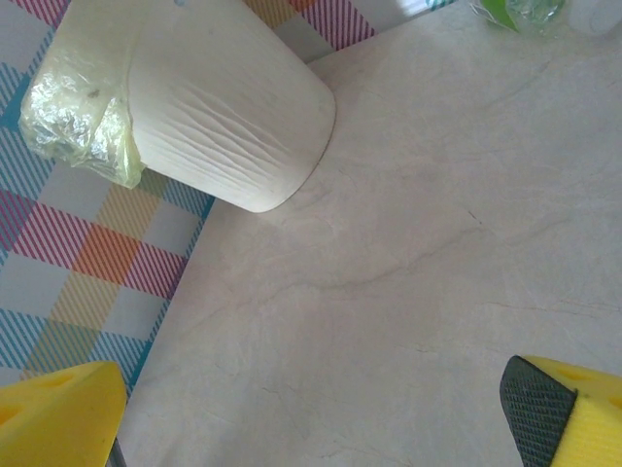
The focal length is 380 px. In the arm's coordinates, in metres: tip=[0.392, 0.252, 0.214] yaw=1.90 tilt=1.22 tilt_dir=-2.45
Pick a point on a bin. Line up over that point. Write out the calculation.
Bin: at (224, 107)
Spot straight below the gripper: (567, 448)
Error right in the image ≈ -0.177 m
Error up in the image ≈ 0.325 m
Image right, in the arm's axes = (cos(yaw), sin(yaw)) = (cos(1.90), sin(1.90)) = (-0.323, 0.946)
Image up, in the arm's axes = (-sin(yaw), cos(yaw)) = (-0.946, -0.323)
Move = error right × image right + error up × image up = -0.177 × (-0.323, 0.946) + 0.325 × (-0.946, -0.323) = (-0.250, -0.272) m
New position = tip + move = (0.392, 0.252) + (-0.250, -0.272) = (0.142, -0.020) m
Length of the move = √((-0.250)² + (-0.272)²) = 0.369 m
Already lined up (within 0.02 m)? 0.369 ≥ 0.02, so no
